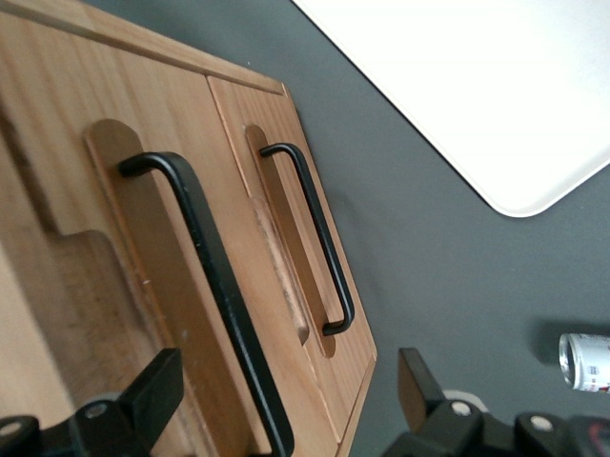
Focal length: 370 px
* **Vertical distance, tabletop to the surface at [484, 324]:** 0.0 inches
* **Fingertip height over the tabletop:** 11.2 inches
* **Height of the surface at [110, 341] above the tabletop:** 12.4 inches
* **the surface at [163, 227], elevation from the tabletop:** 10.6 inches
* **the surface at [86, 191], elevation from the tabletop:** 11.8 inches
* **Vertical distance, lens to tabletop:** 16.1 inches
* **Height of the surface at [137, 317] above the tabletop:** 11.9 inches
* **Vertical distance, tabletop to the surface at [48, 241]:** 12.7 inches
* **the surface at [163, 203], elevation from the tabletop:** 10.4 inches
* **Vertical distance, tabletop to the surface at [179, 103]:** 8.6 inches
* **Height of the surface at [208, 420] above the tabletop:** 11.4 inches
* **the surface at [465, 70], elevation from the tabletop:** 0.0 inches
